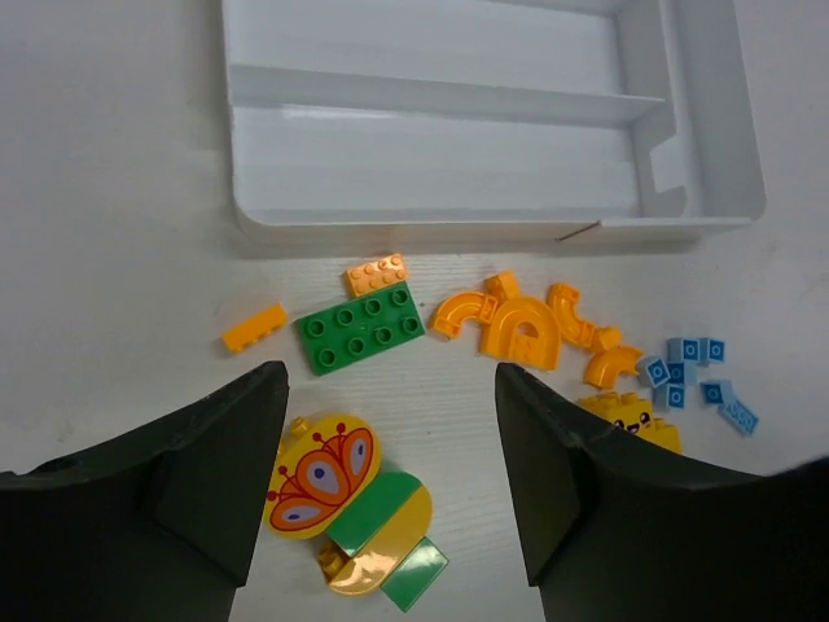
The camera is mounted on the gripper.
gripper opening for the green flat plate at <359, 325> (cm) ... 3.0
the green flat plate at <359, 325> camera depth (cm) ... 26.6
